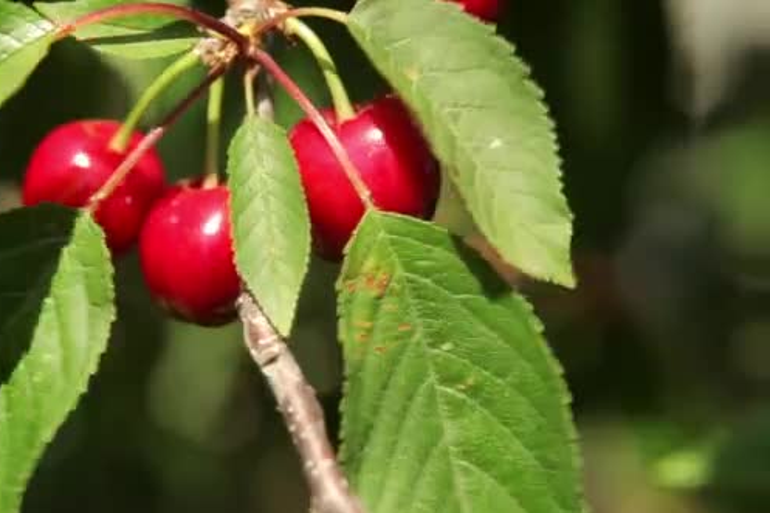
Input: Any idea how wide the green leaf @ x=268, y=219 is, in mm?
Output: The green leaf @ x=268, y=219: about 11mm.
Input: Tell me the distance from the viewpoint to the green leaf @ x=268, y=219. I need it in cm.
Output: 37.1cm, roughly.
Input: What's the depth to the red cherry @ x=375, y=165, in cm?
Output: About 38.3cm.
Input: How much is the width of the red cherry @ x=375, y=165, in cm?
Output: Close to 2.0cm.
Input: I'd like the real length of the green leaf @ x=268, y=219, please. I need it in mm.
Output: Looks like 31mm.
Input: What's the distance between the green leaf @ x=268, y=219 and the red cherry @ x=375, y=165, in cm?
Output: They're about 2.1cm apart.
